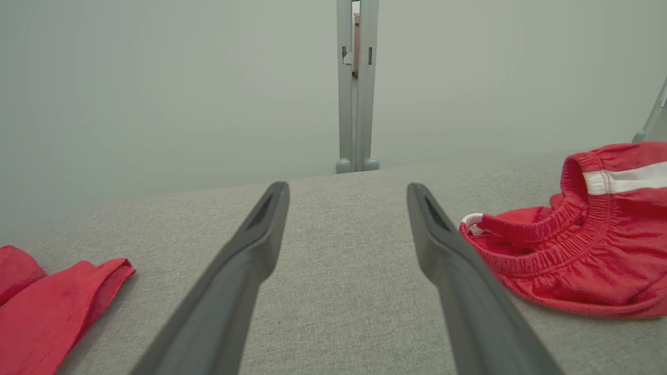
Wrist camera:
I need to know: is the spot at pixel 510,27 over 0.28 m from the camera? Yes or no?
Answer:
Yes
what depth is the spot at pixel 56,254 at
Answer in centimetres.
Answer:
About 28.9 cm
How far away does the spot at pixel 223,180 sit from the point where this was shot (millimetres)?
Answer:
About 703 mm
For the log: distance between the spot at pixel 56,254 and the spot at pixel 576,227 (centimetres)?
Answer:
About 48.7 cm
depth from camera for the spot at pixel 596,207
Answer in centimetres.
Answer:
About 24.5 cm
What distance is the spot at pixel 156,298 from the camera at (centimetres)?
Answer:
About 23.6 cm
